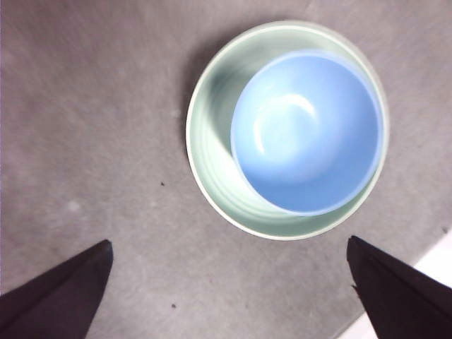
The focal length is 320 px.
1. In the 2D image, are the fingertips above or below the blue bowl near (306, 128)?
Below
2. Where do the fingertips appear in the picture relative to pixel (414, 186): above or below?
Below
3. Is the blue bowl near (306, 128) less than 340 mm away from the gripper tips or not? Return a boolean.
True
